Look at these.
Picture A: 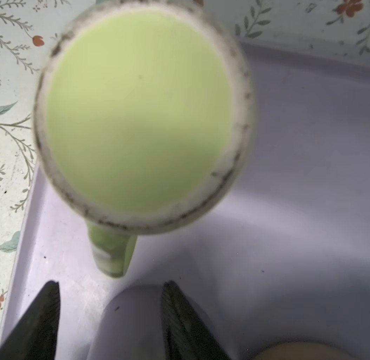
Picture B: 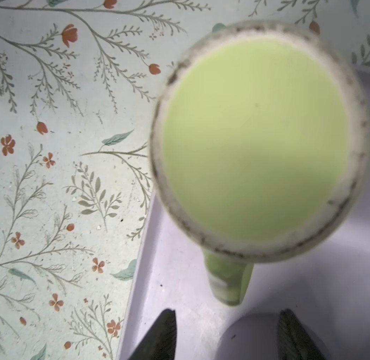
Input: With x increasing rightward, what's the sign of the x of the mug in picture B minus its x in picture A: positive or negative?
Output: positive
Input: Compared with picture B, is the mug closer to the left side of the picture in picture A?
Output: yes
